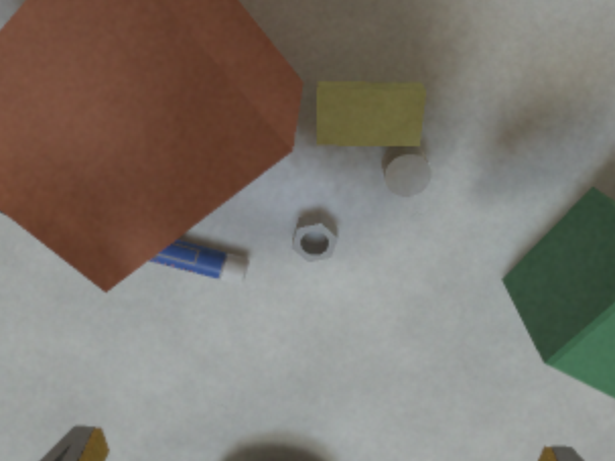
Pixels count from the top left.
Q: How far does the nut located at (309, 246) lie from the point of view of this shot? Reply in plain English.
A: Relative to the camera, the nut located at (309, 246) sits at a depth of 19.7 centimetres.
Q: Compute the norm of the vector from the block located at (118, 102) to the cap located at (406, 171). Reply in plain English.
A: Straight-line distance, the block located at (118, 102) to the cap located at (406, 171): 9.7 centimetres.
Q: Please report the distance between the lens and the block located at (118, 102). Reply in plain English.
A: The distance from the camera to the block located at (118, 102) is 11.0 centimetres.
